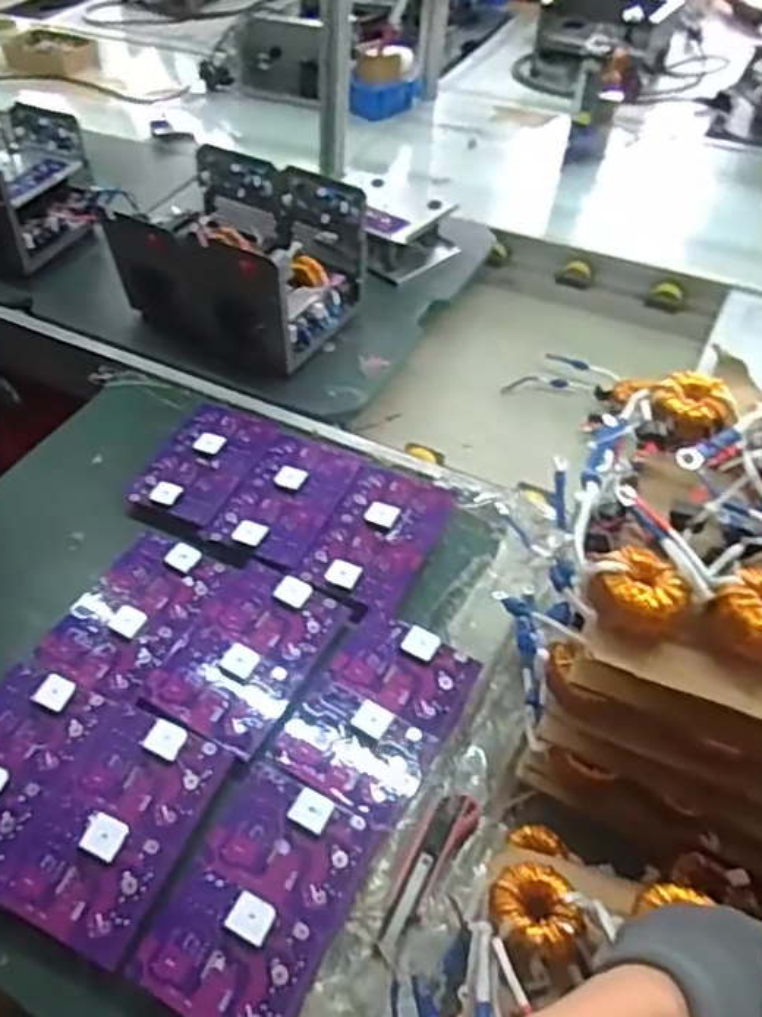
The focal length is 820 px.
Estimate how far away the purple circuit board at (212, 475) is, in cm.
103.1
